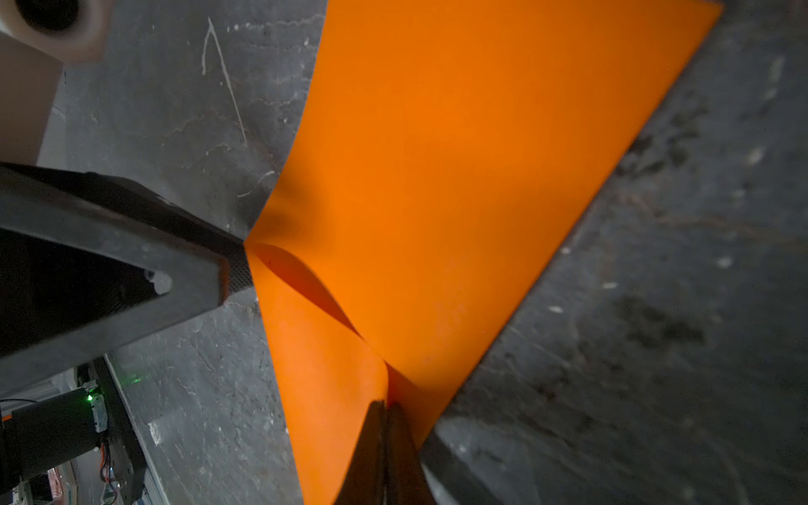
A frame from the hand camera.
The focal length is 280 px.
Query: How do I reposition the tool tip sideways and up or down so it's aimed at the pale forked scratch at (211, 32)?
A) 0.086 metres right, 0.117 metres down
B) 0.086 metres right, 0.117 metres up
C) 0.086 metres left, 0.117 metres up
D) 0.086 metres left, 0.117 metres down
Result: C
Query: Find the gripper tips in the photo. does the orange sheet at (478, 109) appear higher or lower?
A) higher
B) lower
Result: A
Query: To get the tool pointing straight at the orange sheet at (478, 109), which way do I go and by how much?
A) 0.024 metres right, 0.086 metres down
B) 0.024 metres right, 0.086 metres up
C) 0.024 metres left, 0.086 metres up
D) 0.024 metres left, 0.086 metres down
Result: B
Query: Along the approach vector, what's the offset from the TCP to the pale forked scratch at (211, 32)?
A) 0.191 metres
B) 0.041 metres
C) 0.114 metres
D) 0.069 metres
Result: C
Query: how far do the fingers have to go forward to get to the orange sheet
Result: 0.016 metres
